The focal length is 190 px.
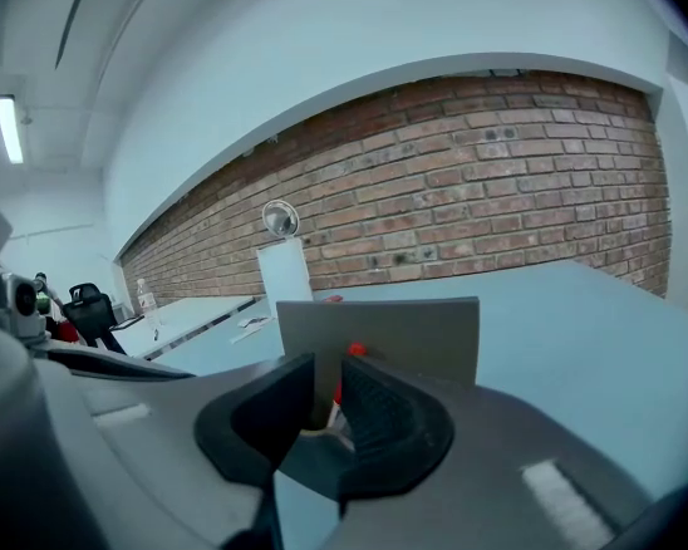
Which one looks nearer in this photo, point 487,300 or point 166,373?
point 166,373

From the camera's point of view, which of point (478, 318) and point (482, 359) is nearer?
point (478, 318)

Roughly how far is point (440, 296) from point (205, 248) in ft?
3.835

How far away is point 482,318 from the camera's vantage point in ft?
1.072

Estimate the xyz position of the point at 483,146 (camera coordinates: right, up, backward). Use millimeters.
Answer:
(443, 385, -447)

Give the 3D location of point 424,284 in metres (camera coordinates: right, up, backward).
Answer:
(0.253, -0.031, -0.576)

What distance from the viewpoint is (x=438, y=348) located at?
4.26 inches

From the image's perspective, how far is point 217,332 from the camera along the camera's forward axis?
0.485m

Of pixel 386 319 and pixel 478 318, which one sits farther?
pixel 386 319

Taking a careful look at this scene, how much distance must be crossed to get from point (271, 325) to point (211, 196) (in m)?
0.827

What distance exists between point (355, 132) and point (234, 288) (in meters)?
0.923

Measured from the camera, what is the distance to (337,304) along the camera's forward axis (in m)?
0.136

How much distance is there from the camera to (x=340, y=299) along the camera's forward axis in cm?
59.2

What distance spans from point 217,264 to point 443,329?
43.88 inches

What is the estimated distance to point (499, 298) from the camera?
0.376m

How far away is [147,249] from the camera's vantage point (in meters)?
1.273

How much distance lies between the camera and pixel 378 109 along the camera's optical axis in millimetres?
508

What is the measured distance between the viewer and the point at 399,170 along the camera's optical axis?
550 mm

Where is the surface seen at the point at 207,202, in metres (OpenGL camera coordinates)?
(-0.743, 0.394, -0.843)

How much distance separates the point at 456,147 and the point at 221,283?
1228 millimetres

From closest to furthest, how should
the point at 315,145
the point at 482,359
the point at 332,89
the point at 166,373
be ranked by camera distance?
1. the point at 166,373
2. the point at 482,359
3. the point at 332,89
4. the point at 315,145

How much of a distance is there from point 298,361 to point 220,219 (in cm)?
101.8

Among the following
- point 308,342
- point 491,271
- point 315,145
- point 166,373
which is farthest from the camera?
point 315,145
